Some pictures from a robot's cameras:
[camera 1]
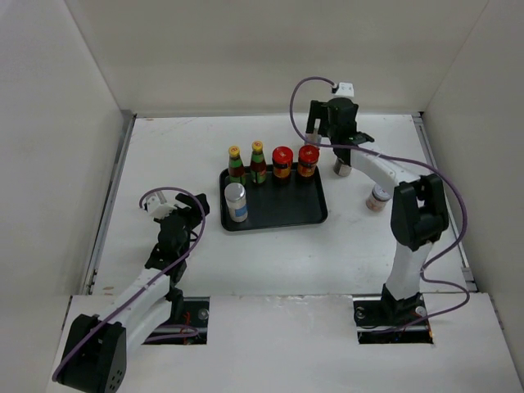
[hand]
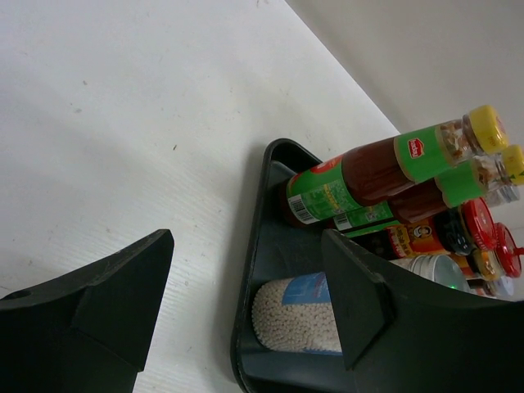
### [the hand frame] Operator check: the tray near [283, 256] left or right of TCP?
To grasp the tray near [283, 256], the jaws have to slide right.

